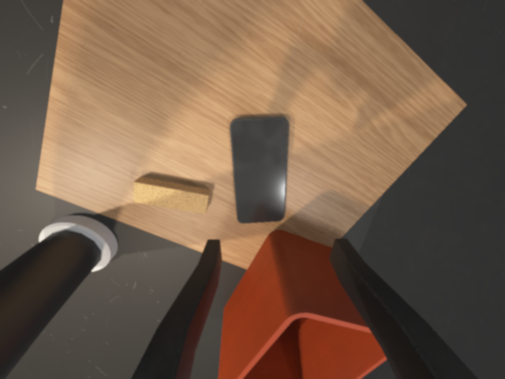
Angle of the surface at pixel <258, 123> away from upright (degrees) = 89
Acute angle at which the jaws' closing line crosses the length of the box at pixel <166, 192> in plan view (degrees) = 13
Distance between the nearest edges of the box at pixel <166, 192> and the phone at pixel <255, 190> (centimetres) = 3.3
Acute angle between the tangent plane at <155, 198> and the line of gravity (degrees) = 90
